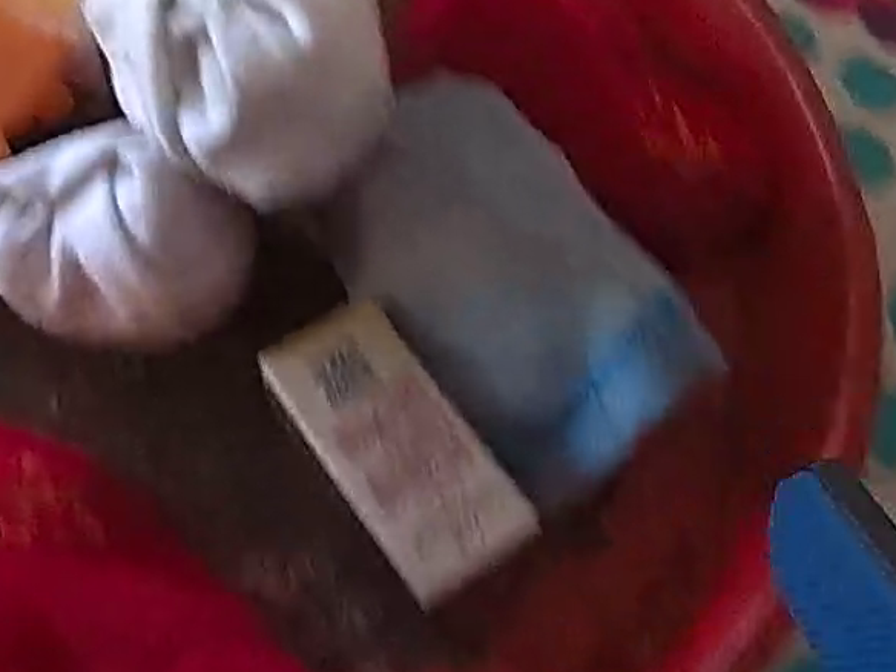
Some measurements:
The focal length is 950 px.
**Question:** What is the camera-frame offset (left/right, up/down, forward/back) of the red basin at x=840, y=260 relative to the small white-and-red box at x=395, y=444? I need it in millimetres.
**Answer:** 106 mm right / 35 mm up / 16 mm forward

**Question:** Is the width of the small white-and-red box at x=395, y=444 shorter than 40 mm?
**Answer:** yes

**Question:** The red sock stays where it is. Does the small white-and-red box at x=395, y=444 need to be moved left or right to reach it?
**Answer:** left

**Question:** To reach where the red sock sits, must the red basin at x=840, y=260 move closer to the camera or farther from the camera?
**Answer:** closer

